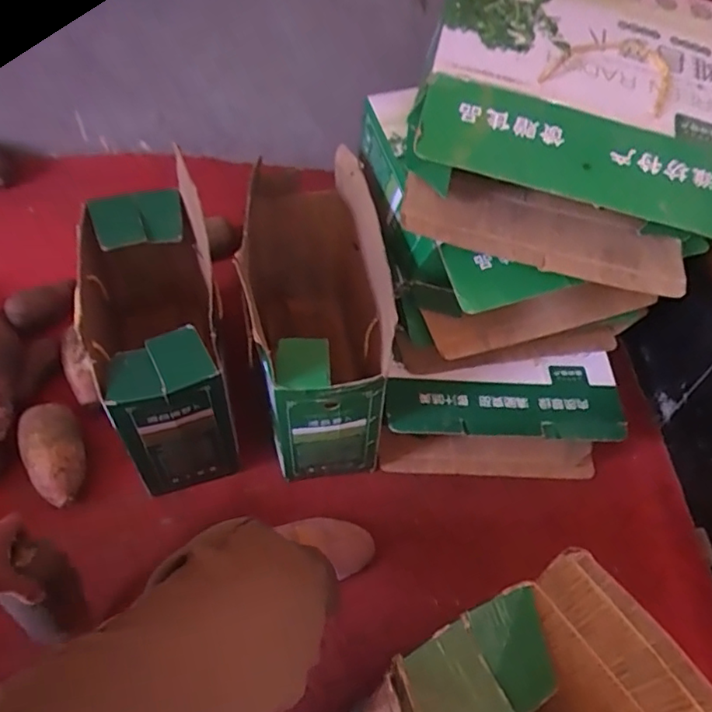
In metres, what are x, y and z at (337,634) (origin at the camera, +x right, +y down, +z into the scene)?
(-0.024, 0.366, 0.778)

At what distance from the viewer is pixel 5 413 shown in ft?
2.59

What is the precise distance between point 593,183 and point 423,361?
0.36m

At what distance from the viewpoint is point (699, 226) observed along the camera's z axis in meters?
0.58

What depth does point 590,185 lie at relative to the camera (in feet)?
1.95

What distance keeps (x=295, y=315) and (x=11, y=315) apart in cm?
44.5

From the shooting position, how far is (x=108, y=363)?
0.68 meters

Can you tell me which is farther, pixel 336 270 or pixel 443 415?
pixel 336 270

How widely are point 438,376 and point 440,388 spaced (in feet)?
0.07

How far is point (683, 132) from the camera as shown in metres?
0.60

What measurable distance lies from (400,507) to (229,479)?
0.839 feet

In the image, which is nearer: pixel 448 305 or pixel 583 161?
pixel 583 161

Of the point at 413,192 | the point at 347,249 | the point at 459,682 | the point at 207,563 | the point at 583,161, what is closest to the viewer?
the point at 207,563

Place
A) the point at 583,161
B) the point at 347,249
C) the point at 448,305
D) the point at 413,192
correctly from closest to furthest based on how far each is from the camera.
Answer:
the point at 583,161, the point at 413,192, the point at 448,305, the point at 347,249

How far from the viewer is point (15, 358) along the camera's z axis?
2.818 ft

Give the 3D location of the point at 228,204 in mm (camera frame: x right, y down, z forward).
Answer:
(-236, -281, 1101)

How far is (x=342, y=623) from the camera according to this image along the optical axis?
78.5cm

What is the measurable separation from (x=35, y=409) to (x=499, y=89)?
70.7 cm

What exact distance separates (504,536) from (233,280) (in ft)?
2.25

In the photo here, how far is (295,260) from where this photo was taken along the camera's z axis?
3.233ft

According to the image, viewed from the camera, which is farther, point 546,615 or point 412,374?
point 412,374

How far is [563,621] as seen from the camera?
1.515 ft

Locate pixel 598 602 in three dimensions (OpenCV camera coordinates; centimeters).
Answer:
(17.1, 17.4, 41.8)
